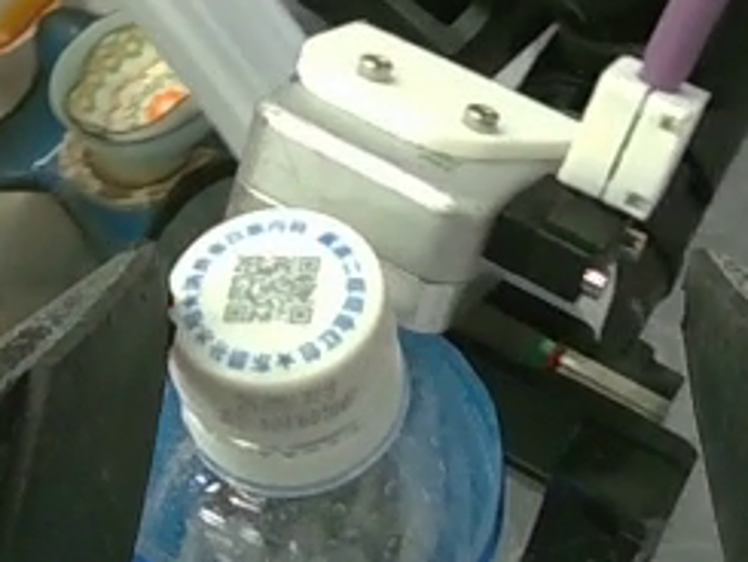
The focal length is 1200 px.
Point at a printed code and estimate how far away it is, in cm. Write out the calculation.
Location: (276, 288)
Edges: (231, 288), (317, 292)
Apparent span = √((317 - 231)² + (292 - 288)²) = 86 px
True span ≈ 1.1 cm
Depth = focal length · true span / apparent span = 1200 · 1.1 / 86 = 15.3 cm
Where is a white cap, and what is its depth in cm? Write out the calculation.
Location: (288, 371)
Edges: (249, 216), (317, 488)
Apparent span = √((317 - 249)² + (488 - 216)²) = 280 px
True span ≈ 3.7 cm
Depth = focal length · true span / apparent span = 1200 · 3.7 / 280 = 15.9 cm
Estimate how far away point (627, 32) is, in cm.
25.0
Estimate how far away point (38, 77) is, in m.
0.761
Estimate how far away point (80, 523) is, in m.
0.111
